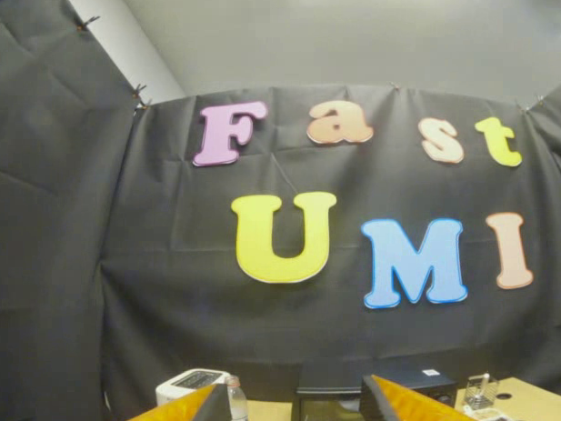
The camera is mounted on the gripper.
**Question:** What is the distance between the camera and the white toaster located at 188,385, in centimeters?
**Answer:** 53.2 cm

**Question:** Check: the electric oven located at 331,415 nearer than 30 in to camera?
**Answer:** Yes

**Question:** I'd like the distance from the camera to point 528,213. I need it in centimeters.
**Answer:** 88.8 cm

